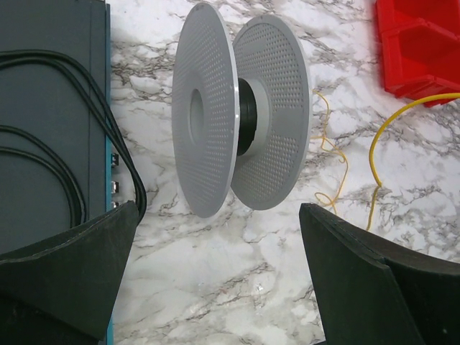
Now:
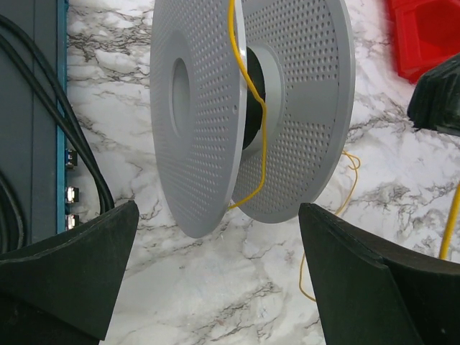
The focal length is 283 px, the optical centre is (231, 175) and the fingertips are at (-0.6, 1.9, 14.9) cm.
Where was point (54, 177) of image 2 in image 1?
[104, 173]
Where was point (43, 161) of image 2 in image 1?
[96, 161]
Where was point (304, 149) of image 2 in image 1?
[283, 155]
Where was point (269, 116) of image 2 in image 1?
[260, 130]
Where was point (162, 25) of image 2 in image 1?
[183, 63]
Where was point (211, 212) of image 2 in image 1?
[215, 202]
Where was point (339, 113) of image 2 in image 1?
[303, 131]
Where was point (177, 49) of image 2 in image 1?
[194, 82]
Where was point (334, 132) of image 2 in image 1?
[301, 144]
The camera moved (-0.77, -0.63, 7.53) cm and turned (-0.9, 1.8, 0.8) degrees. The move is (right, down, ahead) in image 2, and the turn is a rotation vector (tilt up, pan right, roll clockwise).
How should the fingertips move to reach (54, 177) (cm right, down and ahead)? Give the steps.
Match in image 1: (104, 173)
Lens distortion: small
Corrected for the turn = (104, 173) rotated by (0.9, -1.8, -0.8) degrees = (93, 170)
Parallax in x = 93 − 54 = 39 px
Pixels from centre = 93 − 231 = -138 px
Depth = (focal length × move right − pixels from centre × move ahead) / parallax = (283 × (-0.77) − (-138) × 7.53) / 39 = (-217.91 − (-1039.14)) / 39 = 821.23 / 39 = 21.1 cm
Right of the camera ≈ -13.4 cm
Down from the camera ≈ 0.1 cm
Offset = (right, down, depth) − fingertips = (-13.4, 0.1, 21.1) − (-0.6, 1.9, 14.9) = (-12.8, -1.8, 6.2) cm
Is that point where the fingertips would close? no
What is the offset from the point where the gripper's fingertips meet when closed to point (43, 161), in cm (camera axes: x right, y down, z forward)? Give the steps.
Match in image 1: (96, 161)
Lens distortion: small
Corrected for the turn = (96, 161) rotated by (0.9, -1.8, -0.8) degrees = (85, 158)
Parallax in x = 85 − 43 = 42 px
Pixels from centre = 85 − 231 = -146 px
Depth = (focal length × move right − pixels from centre × move ahead) / parallax = (283 × (-0.77) − (-146) × 7.53) / 42 = (-217.91 − (-1099.38)) / 42 = 881.47 / 42 = 21.0 cm
Right of the camera ≈ -14.2 cm
Down from the camera ≈ -1.1 cm
Offset = (right, down, depth) − fingertips = (-14.2, -1.1, 21.0) − (-0.6, 1.9, 14.9) = (-13.6, -3.0, 6.1) cm
Is that point where the fingertips would close? no
